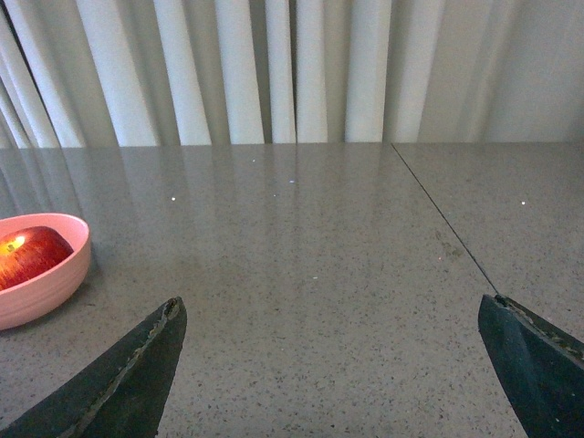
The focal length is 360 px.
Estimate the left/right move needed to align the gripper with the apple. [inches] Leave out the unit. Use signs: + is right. -9.1
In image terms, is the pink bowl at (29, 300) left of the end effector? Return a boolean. true
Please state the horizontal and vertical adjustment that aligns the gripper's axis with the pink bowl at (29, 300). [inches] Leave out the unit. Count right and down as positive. (-8.2, 4.7)
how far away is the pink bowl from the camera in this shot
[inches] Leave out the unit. 10.8
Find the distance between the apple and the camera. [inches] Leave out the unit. 12.1
